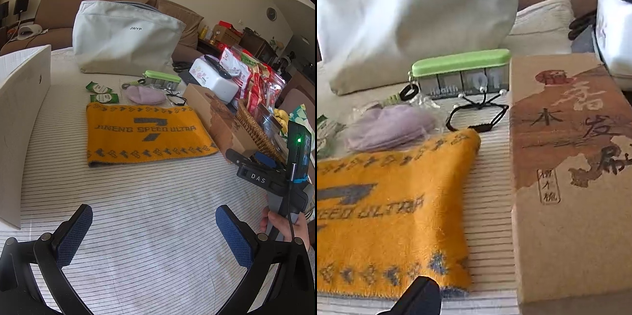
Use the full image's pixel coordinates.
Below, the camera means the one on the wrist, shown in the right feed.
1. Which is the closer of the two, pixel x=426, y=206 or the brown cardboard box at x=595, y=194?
The nearer one is the brown cardboard box at x=595, y=194.
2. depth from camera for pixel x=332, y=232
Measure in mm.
I'd estimate 193 millimetres.
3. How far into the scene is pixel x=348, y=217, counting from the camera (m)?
The depth is 0.201 metres.
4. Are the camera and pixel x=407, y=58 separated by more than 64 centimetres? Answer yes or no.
No.
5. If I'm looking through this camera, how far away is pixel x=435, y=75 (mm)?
Estimated at 316 millimetres.
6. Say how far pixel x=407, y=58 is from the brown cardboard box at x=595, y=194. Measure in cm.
About 31.7 centimetres, straight-line.
